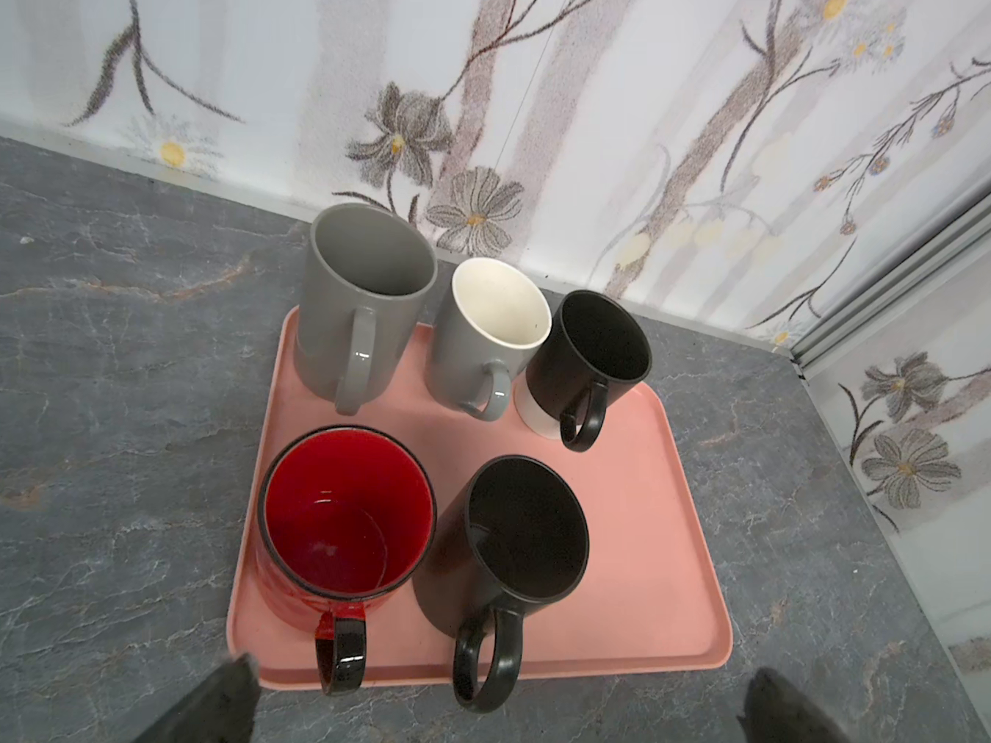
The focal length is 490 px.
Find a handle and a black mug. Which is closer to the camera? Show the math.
Handle: at (485, 698), depth ≈ 25.4 cm
Black mug: at (588, 380), depth ≈ 37.2 cm
Compare the depths: 25.4 < 37.2
Closer to the camera: handle
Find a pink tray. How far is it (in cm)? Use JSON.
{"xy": [641, 619], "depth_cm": 39.3}
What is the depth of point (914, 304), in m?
0.690
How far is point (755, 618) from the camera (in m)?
0.449
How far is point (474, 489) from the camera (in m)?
0.295
